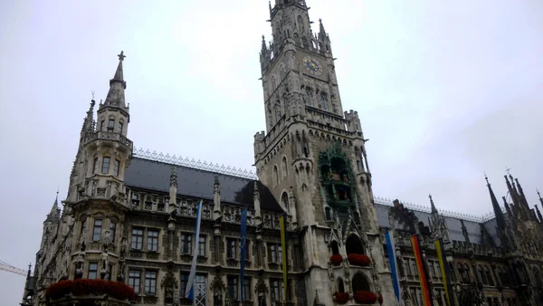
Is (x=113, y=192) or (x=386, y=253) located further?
(x=386, y=253)

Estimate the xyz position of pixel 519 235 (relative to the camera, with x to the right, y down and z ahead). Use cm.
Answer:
(3789, 1263, 6744)

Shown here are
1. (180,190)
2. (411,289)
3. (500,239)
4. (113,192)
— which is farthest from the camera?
(500,239)

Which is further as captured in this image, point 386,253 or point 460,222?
point 460,222

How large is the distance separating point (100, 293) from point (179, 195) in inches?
487

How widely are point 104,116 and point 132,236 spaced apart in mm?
11274

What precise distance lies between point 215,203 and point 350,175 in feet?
54.8

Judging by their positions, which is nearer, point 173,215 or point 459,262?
point 173,215

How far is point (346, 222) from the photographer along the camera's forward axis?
45938 millimetres

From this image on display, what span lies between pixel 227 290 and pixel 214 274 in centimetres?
169

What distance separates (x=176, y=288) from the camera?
35.9 meters

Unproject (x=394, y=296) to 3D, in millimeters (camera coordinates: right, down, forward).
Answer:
(12445, 14557, 44875)

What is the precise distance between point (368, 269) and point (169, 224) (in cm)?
1987

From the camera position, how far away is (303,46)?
5872cm

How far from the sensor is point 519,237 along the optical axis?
67.0 metres

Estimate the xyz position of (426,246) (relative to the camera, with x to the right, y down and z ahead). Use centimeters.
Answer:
(1993, 1203, 5678)

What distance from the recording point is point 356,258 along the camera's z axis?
141ft

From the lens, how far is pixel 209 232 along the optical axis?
40.1 m

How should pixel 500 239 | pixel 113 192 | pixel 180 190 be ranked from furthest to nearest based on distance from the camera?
pixel 500 239, pixel 180 190, pixel 113 192

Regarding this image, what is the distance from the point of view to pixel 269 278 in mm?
40562

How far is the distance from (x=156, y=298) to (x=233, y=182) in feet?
59.3

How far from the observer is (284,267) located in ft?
130

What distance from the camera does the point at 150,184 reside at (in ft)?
139
